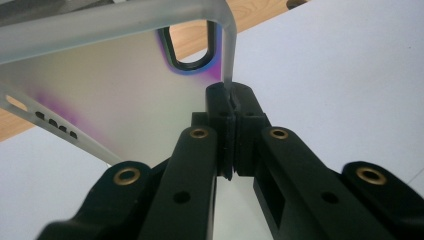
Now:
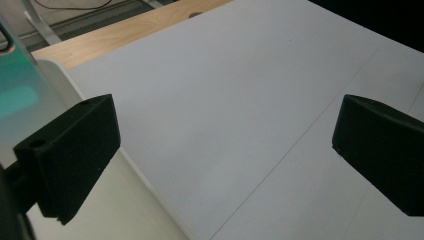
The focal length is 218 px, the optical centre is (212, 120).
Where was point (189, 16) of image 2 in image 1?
[287, 4]
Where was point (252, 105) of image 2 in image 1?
[362, 128]
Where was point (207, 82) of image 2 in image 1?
[314, 93]
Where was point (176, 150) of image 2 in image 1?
hidden
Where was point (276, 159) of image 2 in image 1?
hidden
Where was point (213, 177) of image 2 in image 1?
hidden
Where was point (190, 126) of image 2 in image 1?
hidden
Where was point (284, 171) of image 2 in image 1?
hidden
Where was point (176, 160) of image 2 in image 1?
hidden
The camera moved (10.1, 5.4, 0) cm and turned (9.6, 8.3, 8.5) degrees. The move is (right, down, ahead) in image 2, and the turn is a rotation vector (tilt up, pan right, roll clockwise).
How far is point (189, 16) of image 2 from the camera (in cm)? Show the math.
Match in image 1: (287, 4)
Lens distortion: small
With the camera's turn undone = (287, 4) rotated by (-9.6, -8.3, -8.5) degrees = (236, 44)
Shift in x = 236 - 189 = 47 px
Pixels from centre = 236 - 212 = 24 px
Depth = (focal length * move right - pixels from centre * move ahead) / shift = (218 * 10.1 - 24 * 0) / 47 = (2201.8 - 0) / 47 = 2201.8 / 47 = 46.8 cm
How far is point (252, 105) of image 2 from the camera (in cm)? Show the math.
Match in image 1: (362, 128)
Lens distortion: small
With the camera's turn undone = (362, 128) rotated by (-9.6, -8.3, -8.5) degrees = (323, 144)
Shift in x = 323 - 252 = 71 px
Pixels from centre = 323 - 212 = 111 px
Depth = (focal length * move right - pixels from centre * move ahead) / shift = (218 * 10.1 - 111 * 0) / 71 = (2201.8 - 0) / 71 = 2201.8 / 71 = 31.0 cm
